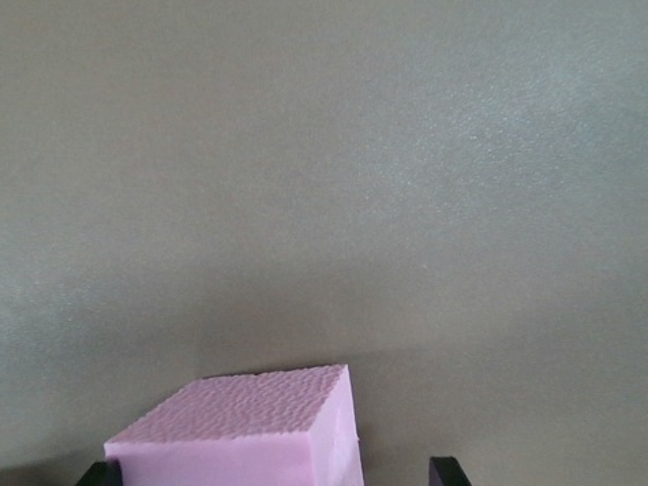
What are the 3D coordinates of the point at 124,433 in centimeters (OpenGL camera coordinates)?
(-5.9, -5.6, -15.0)

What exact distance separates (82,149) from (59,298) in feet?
0.185

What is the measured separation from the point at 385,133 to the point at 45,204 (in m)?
0.129

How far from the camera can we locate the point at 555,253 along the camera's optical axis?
197 mm

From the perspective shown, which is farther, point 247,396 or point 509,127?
point 509,127

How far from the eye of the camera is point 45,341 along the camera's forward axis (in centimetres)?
19.6

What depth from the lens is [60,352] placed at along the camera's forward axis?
196 mm

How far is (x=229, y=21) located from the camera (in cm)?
19.5

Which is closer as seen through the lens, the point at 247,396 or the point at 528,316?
the point at 247,396

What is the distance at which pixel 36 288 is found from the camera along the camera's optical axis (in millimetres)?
196

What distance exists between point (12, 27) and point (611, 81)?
22.0 centimetres

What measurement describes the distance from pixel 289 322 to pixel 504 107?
0.365 ft

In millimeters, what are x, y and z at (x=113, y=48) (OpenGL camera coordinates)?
(-77, 71, -195)

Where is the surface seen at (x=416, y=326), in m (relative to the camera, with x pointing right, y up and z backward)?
(0.035, -0.032, -0.197)

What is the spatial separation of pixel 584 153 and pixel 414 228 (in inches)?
2.67

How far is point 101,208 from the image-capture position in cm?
19.6

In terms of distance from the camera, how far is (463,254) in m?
0.197

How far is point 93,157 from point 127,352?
74 millimetres

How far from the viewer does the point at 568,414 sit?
19.8 cm

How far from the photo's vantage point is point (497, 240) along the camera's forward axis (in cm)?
19.7
